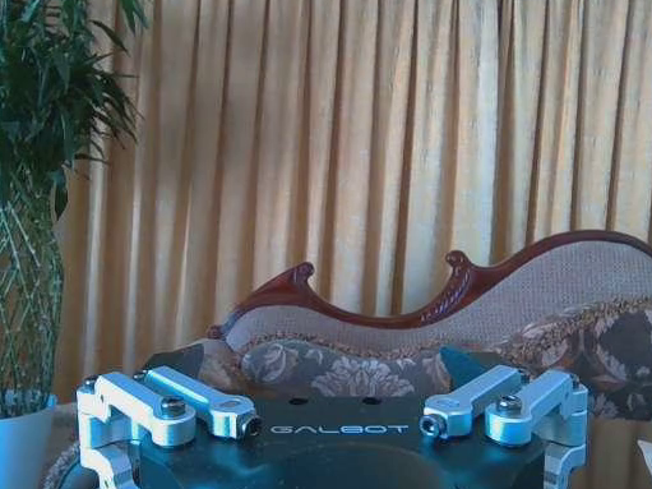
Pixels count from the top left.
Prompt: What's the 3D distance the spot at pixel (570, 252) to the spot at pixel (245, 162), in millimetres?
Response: ~1445 millimetres

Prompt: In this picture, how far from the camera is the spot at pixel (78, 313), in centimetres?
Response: ~239.9 centimetres

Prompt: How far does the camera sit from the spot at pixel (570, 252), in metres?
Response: ~1.866 metres

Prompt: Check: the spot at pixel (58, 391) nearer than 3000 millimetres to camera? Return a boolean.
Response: true

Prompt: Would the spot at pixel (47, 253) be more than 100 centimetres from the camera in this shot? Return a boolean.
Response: true

